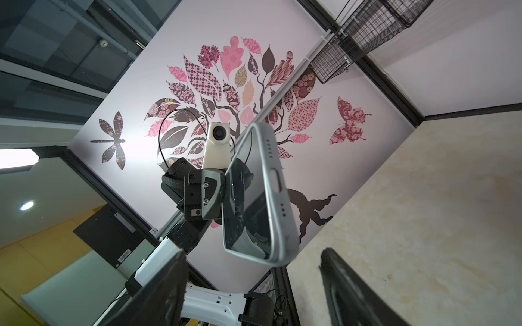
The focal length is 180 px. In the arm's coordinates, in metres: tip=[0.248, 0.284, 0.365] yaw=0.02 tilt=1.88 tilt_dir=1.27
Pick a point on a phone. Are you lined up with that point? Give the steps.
Phone: pixel (260, 229)
Spot straight below the gripper: (257, 263)
Gap right in the image ≈ 0.012 m
Gap up in the image ≈ 0.003 m
Image right, in the arm's axes = (cos(yaw), sin(yaw)) = (cos(0.02), sin(0.02)) = (1.000, 0.020)
Image up, in the arm's axes = (-sin(yaw), cos(yaw)) = (-0.020, 1.000)
Move = gap right × image right + gap up × image up = 0.012 × (1.000, 0.020) + 0.003 × (-0.020, 1.000) = (0.012, 0.003) m
New position = tip + move = (0.248, 0.284) + (0.012, 0.003) = (0.260, 0.287) m
Length of the move = √(0.012² + 0.003²) = 0.012 m
Lined up (within 0.02 m)? 0.012 < 0.02, so yes
